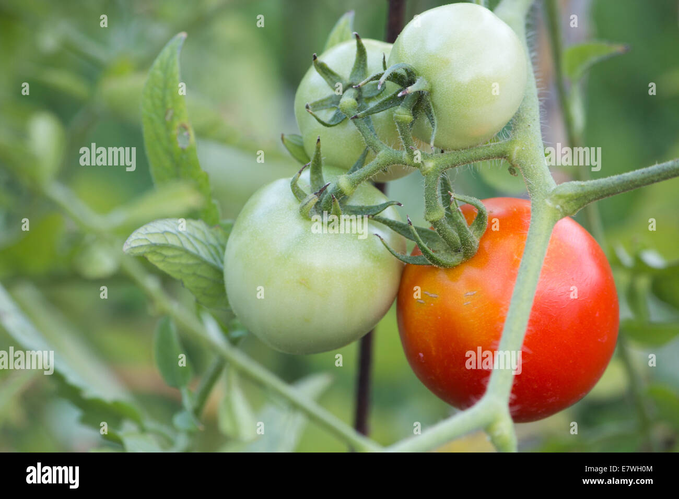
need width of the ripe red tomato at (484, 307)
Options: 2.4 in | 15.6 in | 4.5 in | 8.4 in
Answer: 2.4 in
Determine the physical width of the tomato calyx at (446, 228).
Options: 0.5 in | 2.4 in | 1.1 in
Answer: 1.1 in
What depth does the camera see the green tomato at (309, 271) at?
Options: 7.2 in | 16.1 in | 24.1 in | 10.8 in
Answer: 10.8 in
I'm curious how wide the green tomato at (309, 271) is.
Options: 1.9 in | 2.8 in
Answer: 1.9 in
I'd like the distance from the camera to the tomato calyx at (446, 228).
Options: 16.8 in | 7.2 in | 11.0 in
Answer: 11.0 in
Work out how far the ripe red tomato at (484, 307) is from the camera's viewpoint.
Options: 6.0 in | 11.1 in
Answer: 11.1 in
